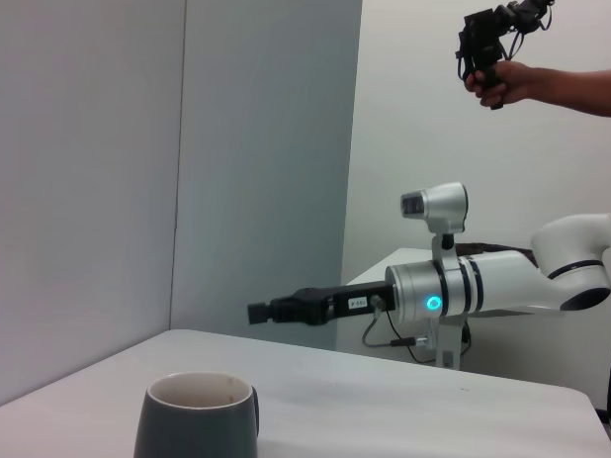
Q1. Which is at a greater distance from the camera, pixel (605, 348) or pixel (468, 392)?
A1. pixel (605, 348)

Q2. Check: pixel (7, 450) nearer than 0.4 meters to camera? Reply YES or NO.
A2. NO

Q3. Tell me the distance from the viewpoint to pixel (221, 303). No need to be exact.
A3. around 1.04 meters

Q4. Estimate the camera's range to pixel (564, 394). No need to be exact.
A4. around 0.75 meters

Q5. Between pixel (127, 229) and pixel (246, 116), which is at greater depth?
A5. pixel (246, 116)

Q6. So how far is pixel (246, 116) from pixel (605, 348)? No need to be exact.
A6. around 1.78 meters

